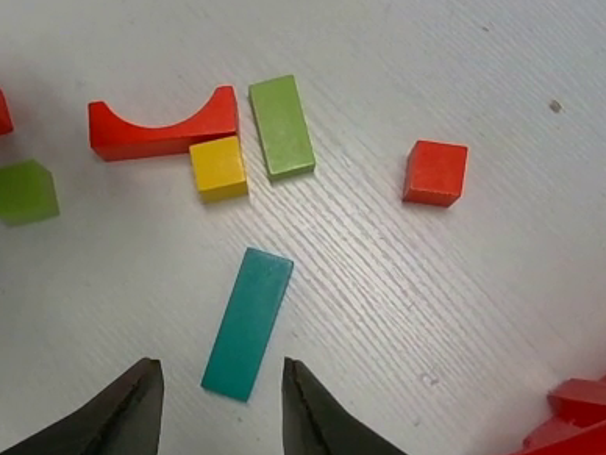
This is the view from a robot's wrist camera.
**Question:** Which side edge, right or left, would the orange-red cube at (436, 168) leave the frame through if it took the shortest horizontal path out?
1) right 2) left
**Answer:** 1

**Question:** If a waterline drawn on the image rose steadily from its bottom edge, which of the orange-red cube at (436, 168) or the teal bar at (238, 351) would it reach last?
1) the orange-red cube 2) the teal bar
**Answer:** 1

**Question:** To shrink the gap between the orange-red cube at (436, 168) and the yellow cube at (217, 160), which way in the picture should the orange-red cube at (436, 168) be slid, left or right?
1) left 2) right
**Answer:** 1

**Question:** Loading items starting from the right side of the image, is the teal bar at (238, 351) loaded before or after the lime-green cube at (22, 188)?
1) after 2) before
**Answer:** 2

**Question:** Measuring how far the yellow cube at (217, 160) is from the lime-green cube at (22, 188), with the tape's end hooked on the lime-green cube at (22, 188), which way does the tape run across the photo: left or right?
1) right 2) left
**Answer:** 1

